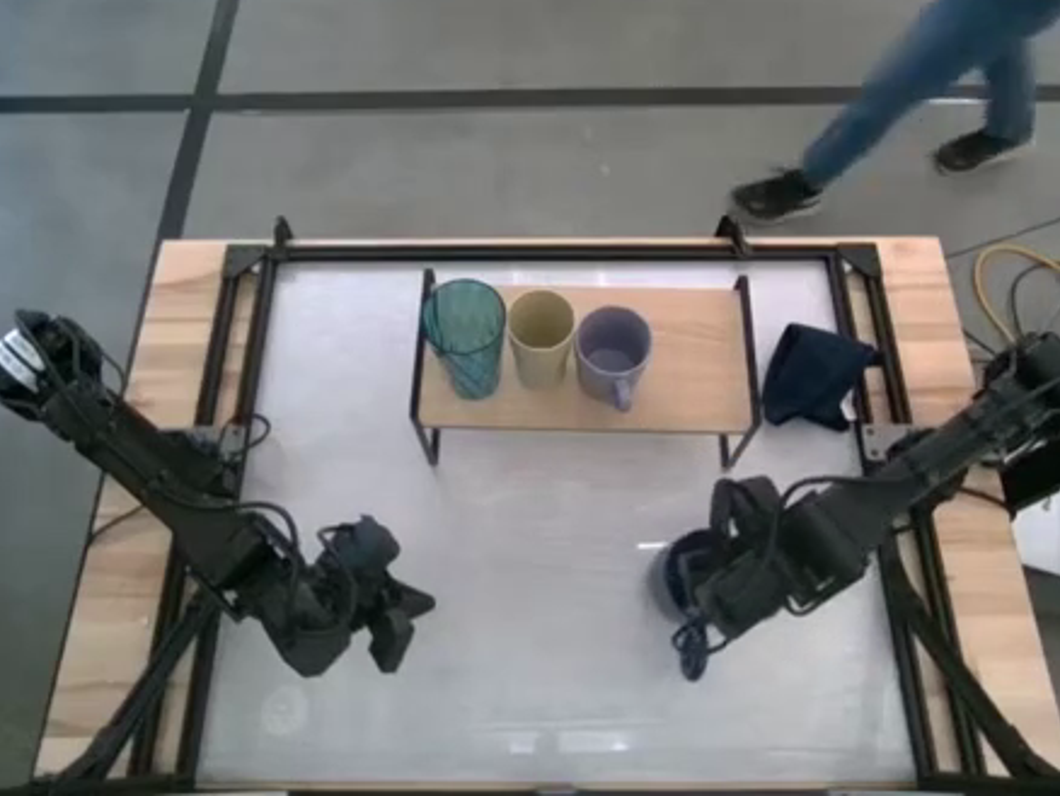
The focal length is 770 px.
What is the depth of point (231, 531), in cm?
70.1
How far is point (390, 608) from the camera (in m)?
0.763
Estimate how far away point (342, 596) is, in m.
0.773
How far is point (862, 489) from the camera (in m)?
0.650
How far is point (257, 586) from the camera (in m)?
0.703
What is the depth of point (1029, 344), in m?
0.689
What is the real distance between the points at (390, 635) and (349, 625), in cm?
7.6
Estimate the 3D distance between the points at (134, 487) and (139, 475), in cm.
1.1
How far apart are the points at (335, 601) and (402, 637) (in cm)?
8.1
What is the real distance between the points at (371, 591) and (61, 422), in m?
0.326
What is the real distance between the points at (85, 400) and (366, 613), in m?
0.337
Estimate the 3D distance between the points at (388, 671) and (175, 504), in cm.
25.6
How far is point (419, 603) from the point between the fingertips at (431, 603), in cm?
2.7
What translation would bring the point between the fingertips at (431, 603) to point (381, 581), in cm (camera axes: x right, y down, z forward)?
-5.1, -3.4, -3.4
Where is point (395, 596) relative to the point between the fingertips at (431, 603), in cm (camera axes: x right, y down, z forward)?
-3.0, -2.8, -6.5
